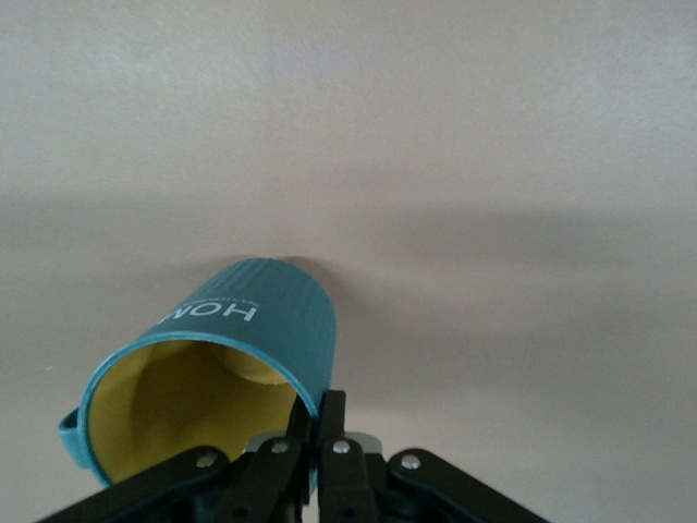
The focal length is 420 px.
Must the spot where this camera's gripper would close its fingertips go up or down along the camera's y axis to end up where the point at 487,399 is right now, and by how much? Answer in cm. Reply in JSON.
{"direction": "down", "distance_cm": 2.7}

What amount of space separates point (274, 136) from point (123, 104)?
0.08 m

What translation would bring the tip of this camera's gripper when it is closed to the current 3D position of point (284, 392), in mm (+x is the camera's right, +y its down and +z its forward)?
(-25, 10, 64)

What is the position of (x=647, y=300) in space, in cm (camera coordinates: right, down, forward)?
(17.5, 2.2, 24.7)

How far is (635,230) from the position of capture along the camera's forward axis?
23.6 centimetres

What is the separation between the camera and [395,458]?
0.369 feet

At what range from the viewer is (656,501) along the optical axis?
28.6 cm

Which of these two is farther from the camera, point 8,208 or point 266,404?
point 8,208

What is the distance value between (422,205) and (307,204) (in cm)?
6.4

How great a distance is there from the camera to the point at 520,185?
0.757 feet

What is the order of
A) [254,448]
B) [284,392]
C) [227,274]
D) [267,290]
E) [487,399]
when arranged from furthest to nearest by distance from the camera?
[487,399]
[284,392]
[227,274]
[267,290]
[254,448]

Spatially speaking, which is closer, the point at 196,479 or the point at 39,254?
the point at 196,479

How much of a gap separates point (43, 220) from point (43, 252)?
0.02 m

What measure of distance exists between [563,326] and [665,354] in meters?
0.07

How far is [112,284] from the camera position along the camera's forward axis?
0.25 meters

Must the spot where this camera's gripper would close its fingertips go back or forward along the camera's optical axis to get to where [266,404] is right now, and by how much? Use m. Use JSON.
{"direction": "forward", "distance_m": 0.054}

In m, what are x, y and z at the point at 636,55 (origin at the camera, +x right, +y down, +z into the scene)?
(0.145, -0.106, 0.212)

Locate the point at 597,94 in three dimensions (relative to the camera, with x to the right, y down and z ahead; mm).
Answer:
(128, -88, 217)

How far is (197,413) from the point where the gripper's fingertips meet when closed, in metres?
0.07

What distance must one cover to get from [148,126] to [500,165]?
0.629 ft

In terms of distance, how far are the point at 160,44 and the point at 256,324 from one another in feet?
0.54

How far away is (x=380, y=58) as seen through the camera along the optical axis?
215mm

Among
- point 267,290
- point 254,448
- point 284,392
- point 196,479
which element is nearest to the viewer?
point 196,479

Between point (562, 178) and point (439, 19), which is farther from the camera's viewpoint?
point (562, 178)

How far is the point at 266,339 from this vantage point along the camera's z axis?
0.14 metres

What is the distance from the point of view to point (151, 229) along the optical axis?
242 millimetres

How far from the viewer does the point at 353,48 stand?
21.4cm
